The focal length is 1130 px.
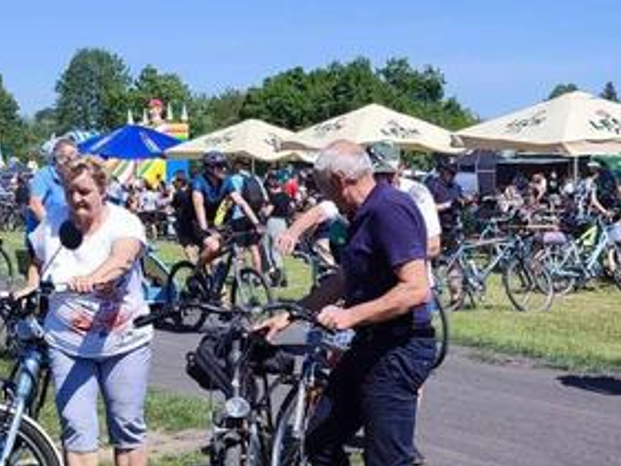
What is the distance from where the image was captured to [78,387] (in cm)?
511

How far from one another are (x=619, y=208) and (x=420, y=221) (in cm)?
1908

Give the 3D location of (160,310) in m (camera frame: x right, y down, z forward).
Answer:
(-0.63, 0.33, 4.74)

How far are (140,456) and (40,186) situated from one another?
16.9 ft

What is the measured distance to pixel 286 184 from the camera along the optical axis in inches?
1332

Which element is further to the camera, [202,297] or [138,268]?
[202,297]

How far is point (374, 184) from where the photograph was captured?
14.3 ft

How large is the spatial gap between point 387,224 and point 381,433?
0.80m

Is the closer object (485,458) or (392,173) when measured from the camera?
(485,458)

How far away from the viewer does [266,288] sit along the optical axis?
12.6 meters

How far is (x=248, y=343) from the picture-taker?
4316 mm

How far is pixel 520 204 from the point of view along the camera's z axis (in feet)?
82.0

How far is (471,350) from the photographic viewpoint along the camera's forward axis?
1121cm

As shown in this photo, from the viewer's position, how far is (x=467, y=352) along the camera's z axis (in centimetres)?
1106

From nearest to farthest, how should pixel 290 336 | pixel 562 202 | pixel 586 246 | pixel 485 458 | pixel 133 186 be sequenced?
pixel 485 458 < pixel 290 336 < pixel 586 246 < pixel 562 202 < pixel 133 186

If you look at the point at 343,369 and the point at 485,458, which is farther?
the point at 485,458

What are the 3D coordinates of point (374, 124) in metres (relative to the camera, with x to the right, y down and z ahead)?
(1.39, -2.32, 24.52)

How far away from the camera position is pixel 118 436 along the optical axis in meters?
5.26

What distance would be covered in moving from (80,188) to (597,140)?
14875 millimetres

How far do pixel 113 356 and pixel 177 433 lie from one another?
2449mm

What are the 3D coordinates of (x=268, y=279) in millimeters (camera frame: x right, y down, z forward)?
(-511, 571, 13737)

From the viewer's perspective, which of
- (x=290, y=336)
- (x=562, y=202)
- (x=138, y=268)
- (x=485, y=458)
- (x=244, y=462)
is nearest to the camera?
(x=244, y=462)

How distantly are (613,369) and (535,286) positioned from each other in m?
4.83
